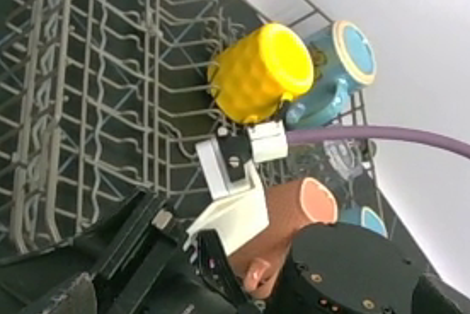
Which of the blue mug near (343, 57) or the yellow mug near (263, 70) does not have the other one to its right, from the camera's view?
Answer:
The blue mug
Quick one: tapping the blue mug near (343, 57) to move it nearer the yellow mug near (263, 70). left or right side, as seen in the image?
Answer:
Right
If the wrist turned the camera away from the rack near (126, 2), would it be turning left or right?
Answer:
Right
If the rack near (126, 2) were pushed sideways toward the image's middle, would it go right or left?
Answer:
Right
